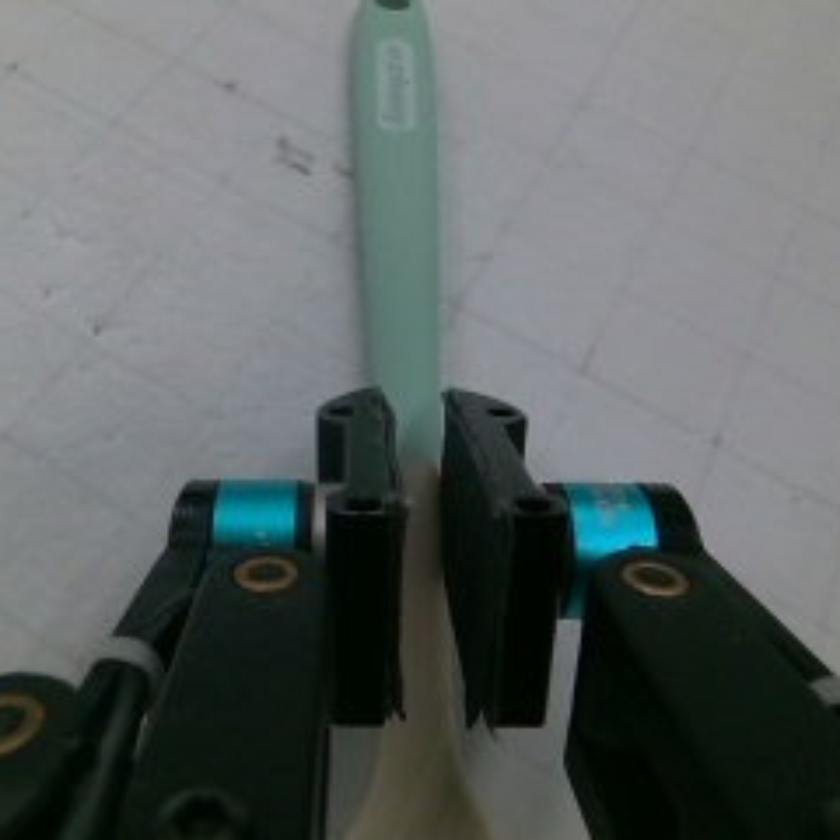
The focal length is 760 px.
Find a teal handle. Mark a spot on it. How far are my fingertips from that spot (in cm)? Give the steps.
Where the fingertips would meet: pixel (404, 470), depth ≈ 11.4 cm
Teal handle: pixel (393, 117), depth ≈ 14.0 cm
Ahead = object depth − fingertip depth = 14.0 − 11.4 = 2.6 cm
Right of the fingertips ≈ 0.0 cm
Down from the fingertips ≈ -6.4 cm
Distance = √(ahead² + right² + down²) = √(2.6² + 0.0² + (-6.4)²) = 6.9 cm
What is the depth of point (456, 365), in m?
0.119
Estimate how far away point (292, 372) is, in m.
0.122
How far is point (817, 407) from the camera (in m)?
0.129
